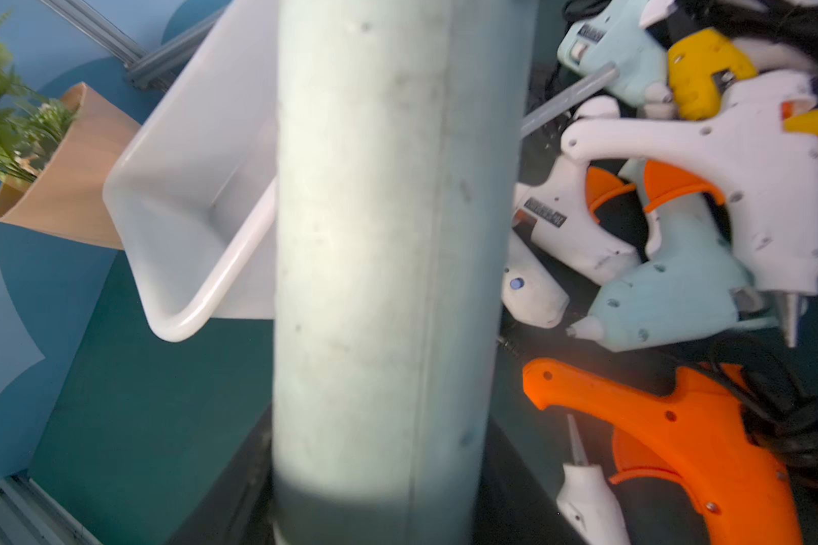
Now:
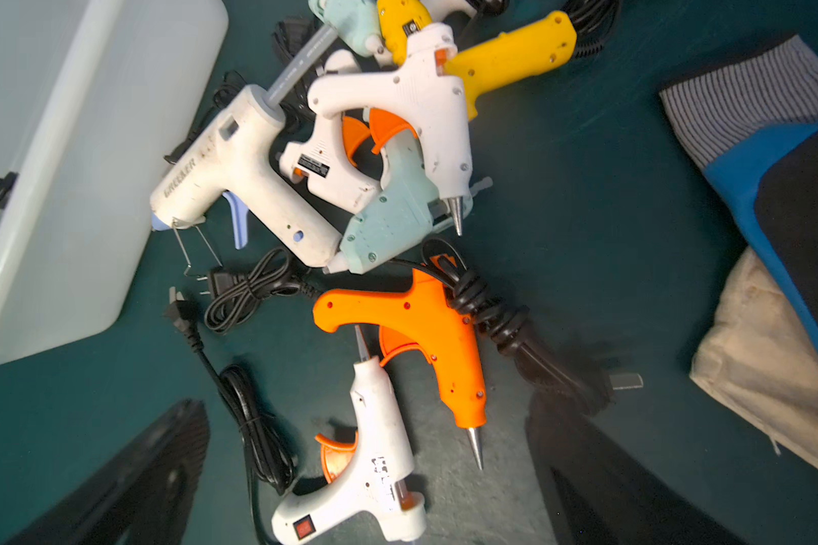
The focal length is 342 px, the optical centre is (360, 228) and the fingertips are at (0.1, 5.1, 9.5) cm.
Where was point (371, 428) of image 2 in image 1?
out of view
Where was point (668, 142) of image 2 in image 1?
out of view
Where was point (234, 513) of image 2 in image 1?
out of view
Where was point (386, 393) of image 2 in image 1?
[616, 523]
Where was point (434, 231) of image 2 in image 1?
[737, 328]
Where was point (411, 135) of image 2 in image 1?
[706, 200]
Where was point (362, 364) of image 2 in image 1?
[578, 468]
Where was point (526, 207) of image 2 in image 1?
out of view
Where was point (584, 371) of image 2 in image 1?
out of view
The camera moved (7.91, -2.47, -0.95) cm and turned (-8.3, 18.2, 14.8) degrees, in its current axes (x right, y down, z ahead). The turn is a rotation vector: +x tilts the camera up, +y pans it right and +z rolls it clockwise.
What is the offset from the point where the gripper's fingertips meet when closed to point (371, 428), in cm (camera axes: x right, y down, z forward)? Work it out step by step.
In image 1: out of view, so can't triangulate
Depth ≈ 23.4 cm
Right of the camera ≈ 0.8 cm
Down from the camera ≈ 12.9 cm
Offset = (right, down, depth) − fingertips = (0.8, 12.9, 23.4) − (0.1, 5.1, 9.5) = (0.7, 7.8, 13.9) cm
Is that point where the fingertips would close? no
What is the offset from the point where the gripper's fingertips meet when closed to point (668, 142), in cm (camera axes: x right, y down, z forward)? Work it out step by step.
In image 1: out of view, so can't triangulate
Depth ≈ 22.9 cm
Right of the camera ≈ 20.7 cm
Down from the camera ≈ -5.3 cm
Offset = (right, down, depth) − fingertips = (20.7, -5.3, 22.9) − (0.1, 5.1, 9.5) = (20.6, -10.4, 13.4) cm
Is that point where the fingertips would close? no
